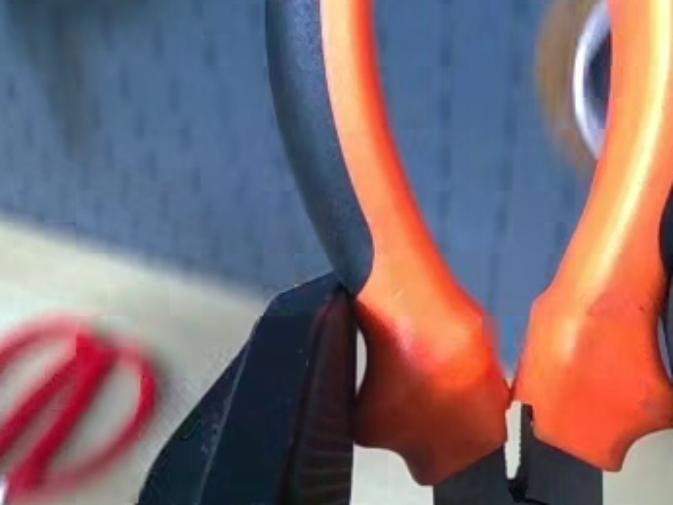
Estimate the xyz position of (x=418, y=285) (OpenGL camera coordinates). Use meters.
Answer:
(0.010, -0.004, -0.089)

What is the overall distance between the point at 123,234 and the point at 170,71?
13.2 cm

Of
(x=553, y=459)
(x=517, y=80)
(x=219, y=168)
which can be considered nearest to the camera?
(x=553, y=459)

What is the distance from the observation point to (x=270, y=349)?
0.264ft

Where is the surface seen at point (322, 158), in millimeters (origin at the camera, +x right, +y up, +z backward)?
(-1, 11, -88)

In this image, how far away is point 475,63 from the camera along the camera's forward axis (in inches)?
9.78

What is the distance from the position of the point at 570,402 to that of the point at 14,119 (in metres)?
0.365

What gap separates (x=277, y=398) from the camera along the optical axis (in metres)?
0.074

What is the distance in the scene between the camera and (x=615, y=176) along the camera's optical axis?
89mm

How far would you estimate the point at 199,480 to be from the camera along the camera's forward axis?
2.69 inches

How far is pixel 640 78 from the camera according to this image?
0.285 feet

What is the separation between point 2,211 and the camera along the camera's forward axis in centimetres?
46.8

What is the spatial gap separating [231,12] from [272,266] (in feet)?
0.455

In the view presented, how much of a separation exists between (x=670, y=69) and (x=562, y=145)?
0.168 m

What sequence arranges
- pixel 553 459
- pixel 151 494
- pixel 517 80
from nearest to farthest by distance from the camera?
pixel 151 494, pixel 553 459, pixel 517 80

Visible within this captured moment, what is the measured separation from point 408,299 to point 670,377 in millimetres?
36

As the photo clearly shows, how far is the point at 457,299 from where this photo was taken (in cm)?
9.0

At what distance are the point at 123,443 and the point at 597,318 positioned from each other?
32.0 centimetres

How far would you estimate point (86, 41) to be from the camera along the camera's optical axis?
0.325 m

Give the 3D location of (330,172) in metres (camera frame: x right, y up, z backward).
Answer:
(0.000, 0.009, -0.088)

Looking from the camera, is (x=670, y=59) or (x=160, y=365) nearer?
(x=670, y=59)

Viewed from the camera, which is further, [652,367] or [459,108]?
[459,108]

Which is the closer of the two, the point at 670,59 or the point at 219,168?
the point at 670,59
